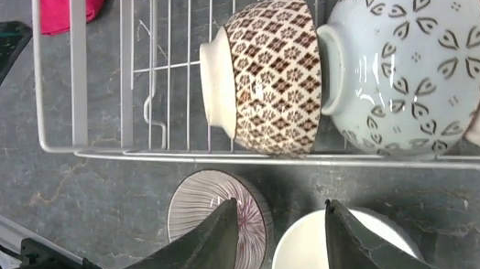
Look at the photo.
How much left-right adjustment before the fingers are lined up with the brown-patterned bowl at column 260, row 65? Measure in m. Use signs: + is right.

-0.012

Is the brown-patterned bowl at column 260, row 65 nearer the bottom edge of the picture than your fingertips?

no

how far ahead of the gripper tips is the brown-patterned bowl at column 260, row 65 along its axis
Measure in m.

0.093

